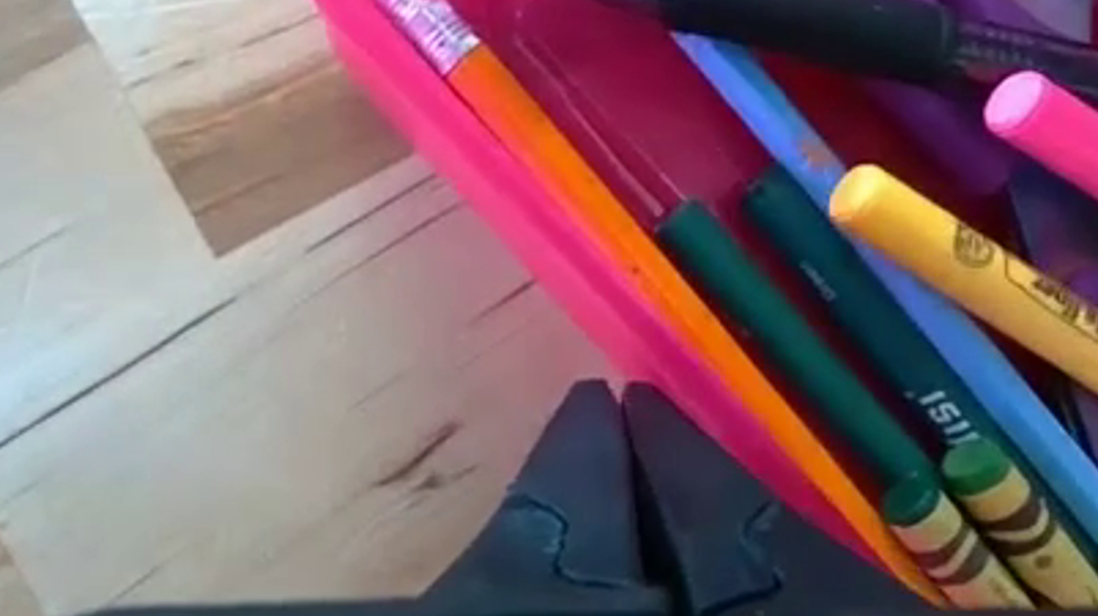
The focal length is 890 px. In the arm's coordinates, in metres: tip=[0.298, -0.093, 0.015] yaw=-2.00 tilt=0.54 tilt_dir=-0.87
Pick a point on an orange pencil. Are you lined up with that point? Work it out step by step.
Orange pencil: pixel (601, 228)
Where the gripper would land: (591, 428)
Gap right in the image ≈ -0.005 m
Gap up in the image ≈ 0.024 m
Image right, in the arm's axes = (cos(yaw), sin(yaw)) = (cos(-2.00), sin(-2.00)) = (-0.416, -0.909)
Image up, in the arm's axes = (-sin(yaw), cos(yaw)) = (0.909, -0.416)
Move = gap right * image right + gap up * image up = -0.005 * (-0.416, -0.909) + 0.024 * (0.909, -0.416) = (0.024, -0.005) m
New position = tip + move = (0.298, -0.093) + (0.024, -0.005) = (0.322, -0.098) m
Length of the move = sqrt(0.024^2 + (-0.005)^2) = 0.025 m
Lined up (within 0.02 m)? 0.025 >= 0.02, so no
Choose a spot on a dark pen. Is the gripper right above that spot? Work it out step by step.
Dark pen: pixel (904, 39)
Where the gripper would land: (591, 428)
Gap right in the image ≈ 0.033 m
Gap up in the image ≈ 0.048 m
Image right, in the arm's axes = (cos(yaw), sin(yaw)) = (cos(-2.00), sin(-2.00)) = (-0.416, -0.909)
Image up, in the arm's axes = (-sin(yaw), cos(yaw)) = (0.909, -0.416)
Move = gap right * image right + gap up * image up = 0.033 * (-0.416, -0.909) + 0.048 * (0.909, -0.416) = (0.030, -0.050) m
New position = tip + move = (0.298, -0.093) + (0.030, -0.050) = (0.328, -0.143) m
Length of the move = sqrt(0.030^2 + (-0.050)^2) = 0.058 m
Lined up (within 0.02 m)? 0.058 >= 0.02, so no
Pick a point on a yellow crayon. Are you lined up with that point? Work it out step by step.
Yellow crayon: pixel (1066, 327)
Where the gripper would land: (591, 428)
Gap right in the image ≈ 0.051 m
Gap up in the image ≈ 0.012 m
Image right, in the arm's axes = (cos(yaw), sin(yaw)) = (cos(-2.00), sin(-2.00)) = (-0.416, -0.909)
Image up, in the arm's axes = (-sin(yaw), cos(yaw)) = (0.909, -0.416)
Move = gap right * image right + gap up * image up = 0.051 * (-0.416, -0.909) + 0.012 * (0.909, -0.416) = (-0.010, -0.051) m
New position = tip + move = (0.298, -0.093) + (-0.010, -0.051) = (0.288, -0.144) m
Length of the move = sqrt((-0.010)^2 + (-0.051)^2) = 0.052 m
Lined up (within 0.02 m)? 0.052 >= 0.02, so no
